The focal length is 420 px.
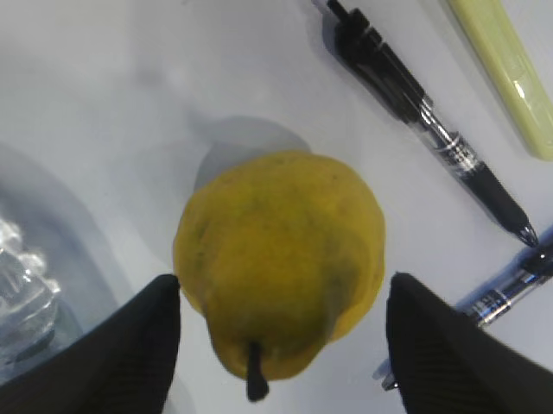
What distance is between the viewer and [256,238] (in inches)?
4.39

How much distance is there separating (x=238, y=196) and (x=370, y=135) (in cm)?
7.4

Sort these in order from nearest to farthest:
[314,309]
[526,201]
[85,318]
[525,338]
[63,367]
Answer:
[63,367] → [314,309] → [85,318] → [526,201] → [525,338]

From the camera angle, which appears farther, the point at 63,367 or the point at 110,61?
the point at 110,61

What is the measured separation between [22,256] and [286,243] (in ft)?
0.374

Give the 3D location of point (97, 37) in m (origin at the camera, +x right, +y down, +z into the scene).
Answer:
(-0.062, -0.054, 0.148)

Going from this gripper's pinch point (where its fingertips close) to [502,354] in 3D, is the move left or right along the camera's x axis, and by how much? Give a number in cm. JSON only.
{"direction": "right", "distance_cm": 4.0}

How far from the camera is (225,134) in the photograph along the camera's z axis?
165 millimetres

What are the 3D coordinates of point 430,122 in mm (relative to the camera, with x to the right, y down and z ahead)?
(62, -28, 173)

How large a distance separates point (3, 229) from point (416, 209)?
6.58 inches

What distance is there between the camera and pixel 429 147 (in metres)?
0.182

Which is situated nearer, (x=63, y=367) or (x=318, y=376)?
(x=63, y=367)

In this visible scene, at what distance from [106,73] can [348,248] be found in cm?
10.4

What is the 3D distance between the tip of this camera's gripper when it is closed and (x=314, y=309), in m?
0.020

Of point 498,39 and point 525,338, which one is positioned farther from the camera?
point 525,338

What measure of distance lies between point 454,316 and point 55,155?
14.1cm

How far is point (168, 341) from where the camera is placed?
0.354ft

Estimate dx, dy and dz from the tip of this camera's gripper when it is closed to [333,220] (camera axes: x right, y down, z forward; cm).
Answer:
(1.4, -2.4, 0.2)

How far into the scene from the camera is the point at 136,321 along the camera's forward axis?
3.56 inches

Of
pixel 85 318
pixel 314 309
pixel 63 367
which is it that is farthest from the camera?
pixel 85 318

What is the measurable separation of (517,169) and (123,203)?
17.1 centimetres

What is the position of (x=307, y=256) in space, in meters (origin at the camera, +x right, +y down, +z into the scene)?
(0.008, 0.016, 0.109)

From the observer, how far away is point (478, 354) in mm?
79

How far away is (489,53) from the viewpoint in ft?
0.555

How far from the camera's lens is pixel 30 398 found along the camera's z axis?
0.064m

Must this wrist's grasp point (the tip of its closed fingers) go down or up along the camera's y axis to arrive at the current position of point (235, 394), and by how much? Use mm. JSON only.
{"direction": "down", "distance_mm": 62}

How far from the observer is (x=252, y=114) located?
165 mm
